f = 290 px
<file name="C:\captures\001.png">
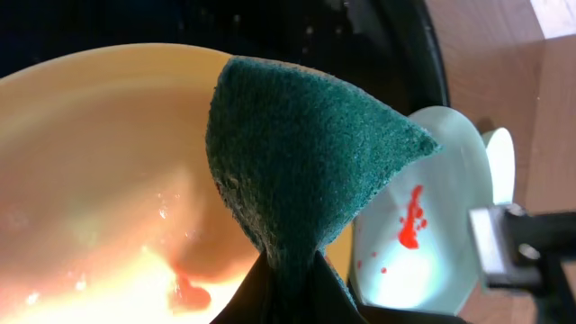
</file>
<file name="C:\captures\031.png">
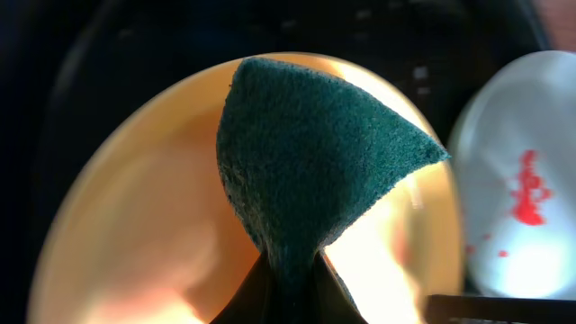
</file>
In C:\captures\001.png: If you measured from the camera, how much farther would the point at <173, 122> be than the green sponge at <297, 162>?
about 1.7 inches
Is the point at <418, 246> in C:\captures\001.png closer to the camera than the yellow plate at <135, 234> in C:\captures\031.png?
no
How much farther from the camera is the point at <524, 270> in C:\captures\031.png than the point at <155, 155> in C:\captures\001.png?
3.6 inches
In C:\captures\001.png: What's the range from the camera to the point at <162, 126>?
about 4.6 inches
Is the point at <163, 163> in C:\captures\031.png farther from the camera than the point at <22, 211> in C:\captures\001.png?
yes
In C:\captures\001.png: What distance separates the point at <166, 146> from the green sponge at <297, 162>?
about 2.7 inches
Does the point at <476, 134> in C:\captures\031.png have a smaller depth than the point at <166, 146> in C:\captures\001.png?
no
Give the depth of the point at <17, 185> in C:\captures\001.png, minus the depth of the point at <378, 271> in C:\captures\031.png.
-2.7 inches
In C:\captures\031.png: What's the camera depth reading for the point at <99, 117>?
about 4.2 inches
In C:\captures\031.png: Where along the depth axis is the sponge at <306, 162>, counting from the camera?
about 3.0 inches
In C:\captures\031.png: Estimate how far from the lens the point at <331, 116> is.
about 3.1 inches
